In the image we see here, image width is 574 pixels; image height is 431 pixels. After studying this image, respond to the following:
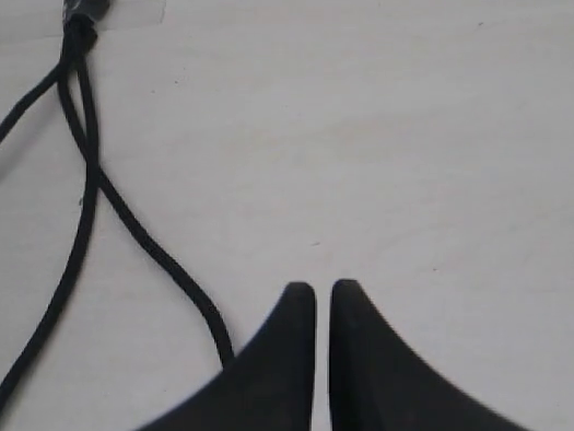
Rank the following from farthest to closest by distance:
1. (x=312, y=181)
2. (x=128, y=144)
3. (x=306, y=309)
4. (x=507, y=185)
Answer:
(x=128, y=144) > (x=312, y=181) > (x=507, y=185) > (x=306, y=309)

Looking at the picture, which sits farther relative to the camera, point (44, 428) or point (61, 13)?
point (61, 13)

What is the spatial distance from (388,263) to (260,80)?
0.513ft

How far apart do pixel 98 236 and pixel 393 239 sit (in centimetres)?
16.1

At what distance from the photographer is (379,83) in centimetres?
32.8

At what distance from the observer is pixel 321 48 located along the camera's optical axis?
35.5 centimetres

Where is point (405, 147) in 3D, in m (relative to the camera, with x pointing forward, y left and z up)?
(0.298, -0.066, 0.038)

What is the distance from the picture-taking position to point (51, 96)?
0.376m

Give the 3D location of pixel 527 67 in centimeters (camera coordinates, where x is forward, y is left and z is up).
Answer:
(31.3, -14.2, 8.7)

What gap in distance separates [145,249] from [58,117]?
0.135 m

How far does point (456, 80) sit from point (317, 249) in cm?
13.8

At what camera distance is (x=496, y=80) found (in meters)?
0.311

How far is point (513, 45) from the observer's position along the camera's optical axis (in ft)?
1.063

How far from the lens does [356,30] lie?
1.176ft

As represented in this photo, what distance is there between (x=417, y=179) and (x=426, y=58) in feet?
0.307

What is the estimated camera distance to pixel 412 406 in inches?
2.66

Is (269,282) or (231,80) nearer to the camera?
(269,282)

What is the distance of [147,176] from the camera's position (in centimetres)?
32.2

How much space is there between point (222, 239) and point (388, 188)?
93mm

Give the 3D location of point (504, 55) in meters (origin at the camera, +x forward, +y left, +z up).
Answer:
(0.321, -0.132, 0.097)

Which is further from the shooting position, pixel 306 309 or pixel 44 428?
pixel 44 428

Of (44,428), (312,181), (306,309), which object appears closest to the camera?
(306,309)

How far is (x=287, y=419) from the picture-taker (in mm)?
64
